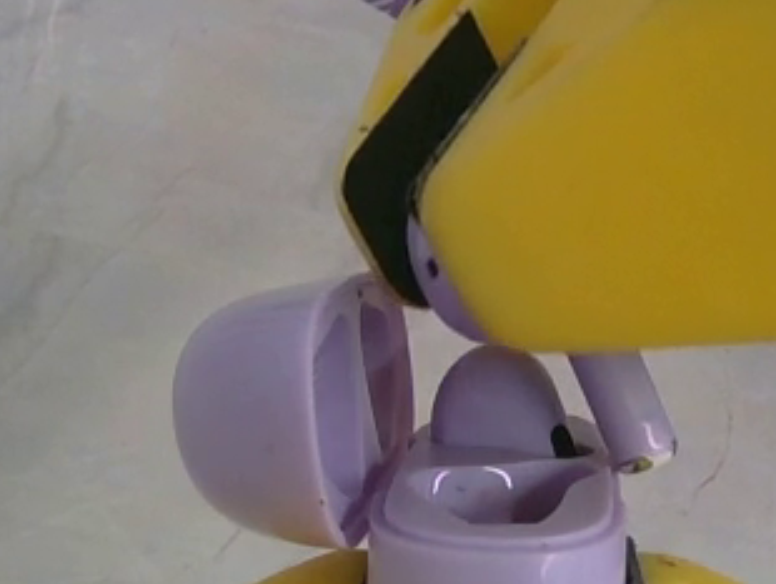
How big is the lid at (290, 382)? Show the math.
Real span ≈ 2.0 cm
Edges: (277, 290), (314, 546)
Span in pixels = √((314 - 277)² + (546 - 290)²) = 259 px
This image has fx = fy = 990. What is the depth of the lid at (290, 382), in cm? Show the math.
Distance from the camera = focal length · real span / span in pixels = 990 · 2.0 / 259 = 7.6 cm
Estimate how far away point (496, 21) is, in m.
0.095
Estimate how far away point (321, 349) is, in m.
0.077
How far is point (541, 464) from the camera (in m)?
0.083
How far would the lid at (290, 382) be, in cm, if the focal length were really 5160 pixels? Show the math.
Distance from the camera = focal length · real span / span in pixels = 5160 · 2.0 / 259 = 39.8 cm
